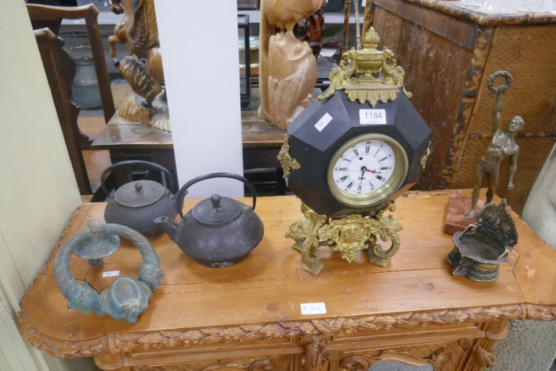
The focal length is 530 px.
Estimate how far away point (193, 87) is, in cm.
97.5
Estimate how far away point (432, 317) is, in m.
0.816
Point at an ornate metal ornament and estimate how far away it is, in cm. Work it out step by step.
Pixel: (345, 237)
Edges: (286, 237), (398, 235)
Apparent span = sqrt((398 - 286)^2 + (237 - 235)^2) = 112 px
Physical span ≈ 18.1 cm
Distance = focal length * physical span / apparent span = 530 * 18.1 / 112 = 85.7 cm
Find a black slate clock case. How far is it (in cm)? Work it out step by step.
Pixel: (341, 132)
Edges: (286, 179), (422, 120)
Apparent span = sqrt((422 - 286)^2 + (179 - 120)^2) = 148 px
Physical span ≈ 21.5 cm
Distance = focal length * physical span / apparent span = 530 * 21.5 / 148 = 77.0 cm
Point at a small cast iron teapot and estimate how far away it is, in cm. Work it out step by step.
Pixel: (216, 227)
Edges: (154, 222), (262, 224)
Apparent span = sqrt((262 - 154)^2 + (224 - 222)^2) = 108 px
Physical span ≈ 17.4 cm
Distance = focal length * physical span / apparent span = 530 * 17.4 / 108 = 85.4 cm
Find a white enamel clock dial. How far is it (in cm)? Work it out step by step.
Pixel: (366, 170)
Edges: (332, 192), (401, 148)
Apparent span = sqrt((401 - 332)^2 + (192 - 148)^2) = 82 px
Physical span ≈ 12.4 cm
Distance = focal length * physical span / apparent span = 530 * 12.4 / 82 = 80.1 cm
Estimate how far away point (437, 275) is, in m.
0.877
